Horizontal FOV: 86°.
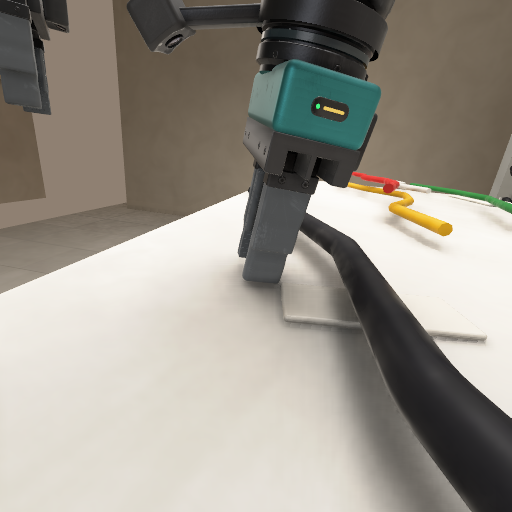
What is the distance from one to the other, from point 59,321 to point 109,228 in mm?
3267

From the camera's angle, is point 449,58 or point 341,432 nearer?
point 341,432

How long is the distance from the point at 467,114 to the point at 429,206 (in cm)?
305.5

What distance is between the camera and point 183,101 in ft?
11.275

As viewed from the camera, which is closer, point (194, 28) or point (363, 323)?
point (363, 323)

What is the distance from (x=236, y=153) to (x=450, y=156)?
2.480m

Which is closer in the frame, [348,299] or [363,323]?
[363,323]

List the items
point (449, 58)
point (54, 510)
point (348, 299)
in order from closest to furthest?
point (54, 510), point (348, 299), point (449, 58)

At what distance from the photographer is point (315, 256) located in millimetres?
281

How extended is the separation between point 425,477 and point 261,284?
0.139 metres

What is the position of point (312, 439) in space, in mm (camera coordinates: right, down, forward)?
(20, 63, 94)

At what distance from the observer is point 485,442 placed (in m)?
0.061

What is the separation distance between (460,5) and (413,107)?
0.918 metres

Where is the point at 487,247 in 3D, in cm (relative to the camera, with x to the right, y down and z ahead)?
(32.6, -1.2, 38.5)

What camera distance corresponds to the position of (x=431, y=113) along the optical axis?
2.978m

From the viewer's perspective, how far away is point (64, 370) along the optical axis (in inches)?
4.46

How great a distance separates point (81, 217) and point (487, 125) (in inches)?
185.79

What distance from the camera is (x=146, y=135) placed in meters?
3.664

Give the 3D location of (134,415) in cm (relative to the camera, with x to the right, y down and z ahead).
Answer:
(-4.3, 5.7, 9.7)

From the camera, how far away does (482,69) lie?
278.0 cm

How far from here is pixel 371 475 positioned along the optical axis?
0.085 m

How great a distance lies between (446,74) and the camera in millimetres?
2848

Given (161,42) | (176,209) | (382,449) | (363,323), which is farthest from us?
(176,209)
